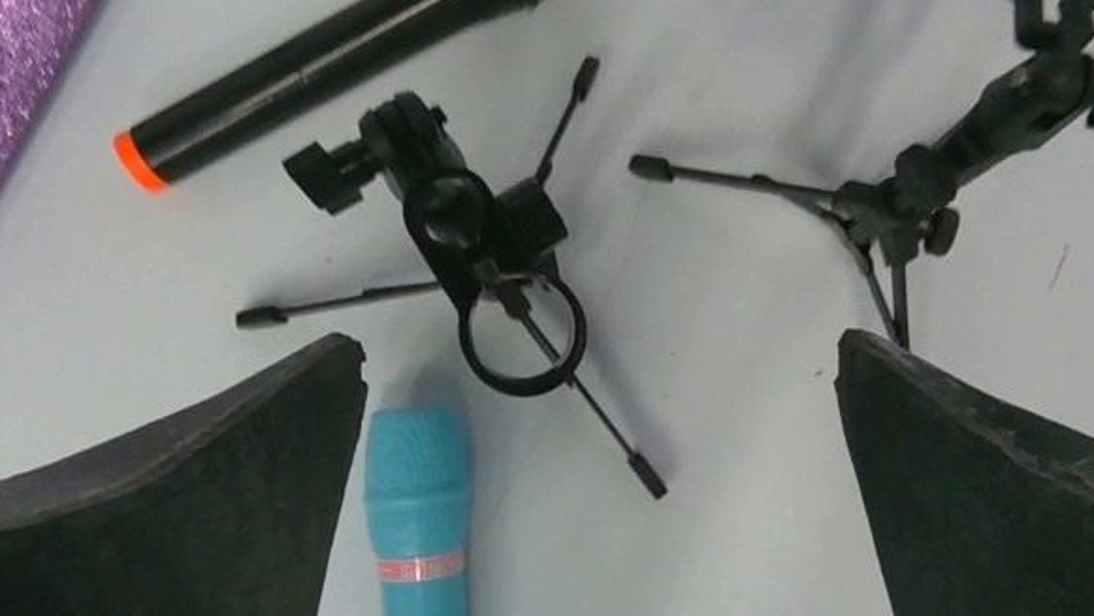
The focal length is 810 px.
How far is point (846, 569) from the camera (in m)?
0.369
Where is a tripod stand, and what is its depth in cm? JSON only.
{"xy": [456, 223], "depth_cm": 18.4}
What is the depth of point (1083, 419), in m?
0.384
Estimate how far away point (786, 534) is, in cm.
37.2
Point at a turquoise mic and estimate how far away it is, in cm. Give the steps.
Pixel: (418, 552)
Opposite edges: (374, 553), (466, 552)
Apparent span = sqrt((466 - 374)^2 + (553 - 552)^2) = 92 px
Actual span: about 3.8 cm
Depth = focal length * actual span / apparent span = 810 * 3.8 / 92 = 33.5 cm
